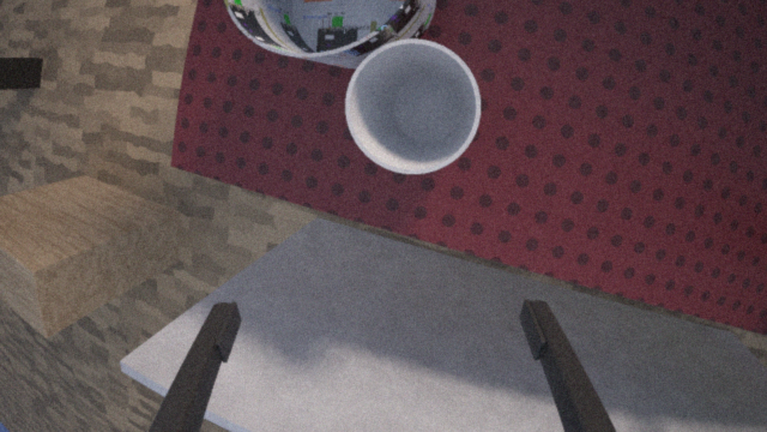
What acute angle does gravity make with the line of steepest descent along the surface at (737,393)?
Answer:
0°
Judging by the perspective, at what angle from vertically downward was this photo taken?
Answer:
18°
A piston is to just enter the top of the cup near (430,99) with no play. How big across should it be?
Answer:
92 mm
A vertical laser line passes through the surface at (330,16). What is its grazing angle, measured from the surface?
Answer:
90°
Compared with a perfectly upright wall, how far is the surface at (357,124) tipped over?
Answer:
2°
